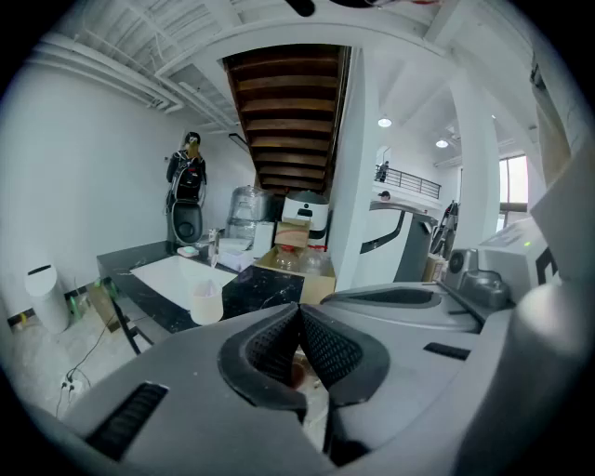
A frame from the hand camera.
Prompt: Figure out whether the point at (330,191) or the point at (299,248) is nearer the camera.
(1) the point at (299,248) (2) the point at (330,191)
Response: 1

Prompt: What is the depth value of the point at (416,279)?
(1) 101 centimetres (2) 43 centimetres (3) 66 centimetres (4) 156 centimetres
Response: 1

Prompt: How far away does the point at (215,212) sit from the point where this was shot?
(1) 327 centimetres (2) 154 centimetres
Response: 1

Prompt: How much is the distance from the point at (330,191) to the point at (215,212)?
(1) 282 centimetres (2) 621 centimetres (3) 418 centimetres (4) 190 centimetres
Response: 1

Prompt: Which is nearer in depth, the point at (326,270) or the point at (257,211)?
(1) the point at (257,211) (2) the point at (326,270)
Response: 2

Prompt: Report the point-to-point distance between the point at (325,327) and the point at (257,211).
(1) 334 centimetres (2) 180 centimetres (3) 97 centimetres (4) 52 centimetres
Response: 2

